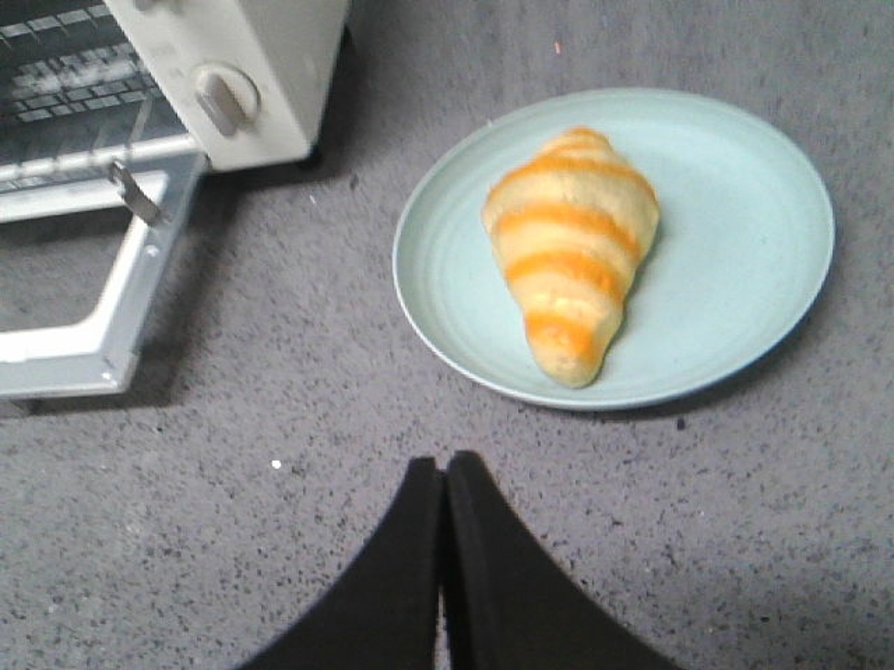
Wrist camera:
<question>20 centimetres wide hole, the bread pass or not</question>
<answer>Yes.</answer>
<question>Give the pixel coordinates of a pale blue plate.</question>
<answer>(727, 279)</answer>
